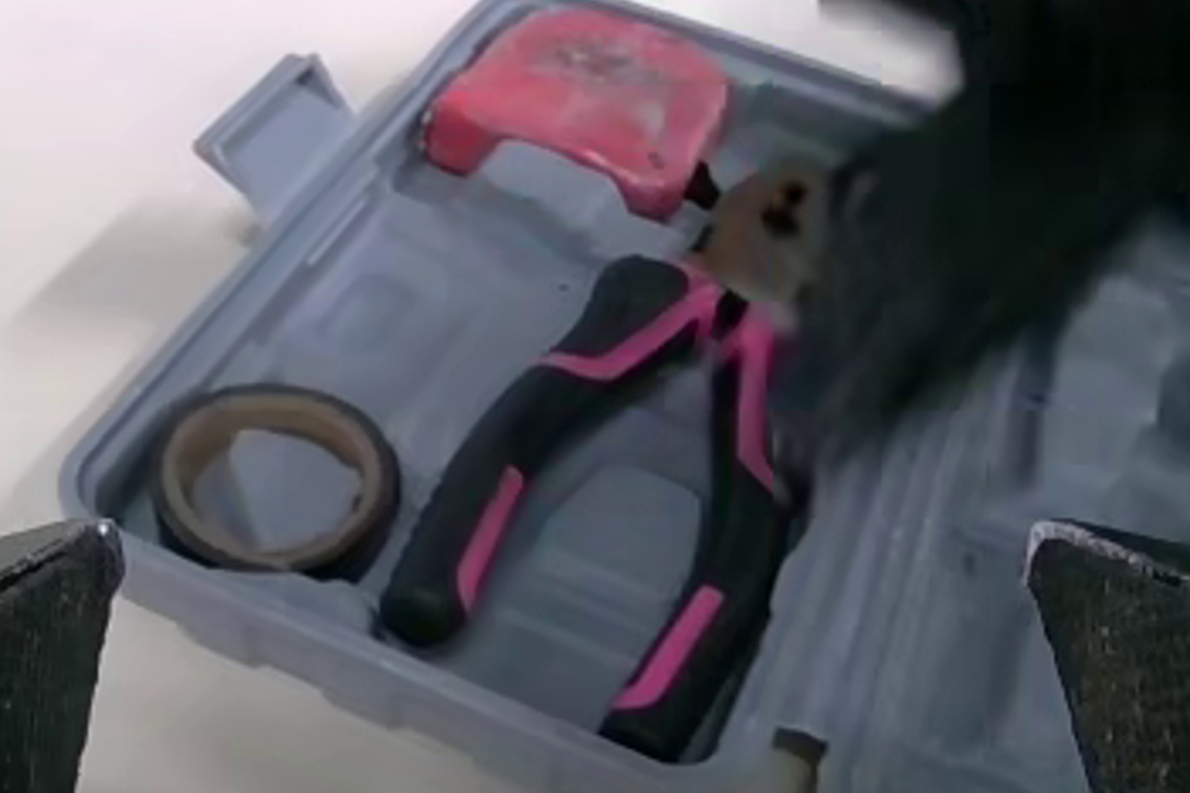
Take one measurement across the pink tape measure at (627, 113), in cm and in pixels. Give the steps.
Actual span: about 6.1 cm
Opposite edges: (459, 75), (720, 134)
Apparent span = sqrt((720 - 459)^2 + (134 - 75)^2) = 268 px
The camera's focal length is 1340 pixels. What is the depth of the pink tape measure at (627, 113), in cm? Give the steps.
Depth = focal length * actual span / apparent span = 1340 * 6.1 / 268 = 30.5 cm
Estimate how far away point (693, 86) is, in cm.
31.0
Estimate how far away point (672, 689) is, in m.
0.208
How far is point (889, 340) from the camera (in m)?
0.194
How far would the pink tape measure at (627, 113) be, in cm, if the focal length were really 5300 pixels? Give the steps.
Depth = focal length * actual span / apparent span = 5300 * 6.1 / 268 = 120.6 cm
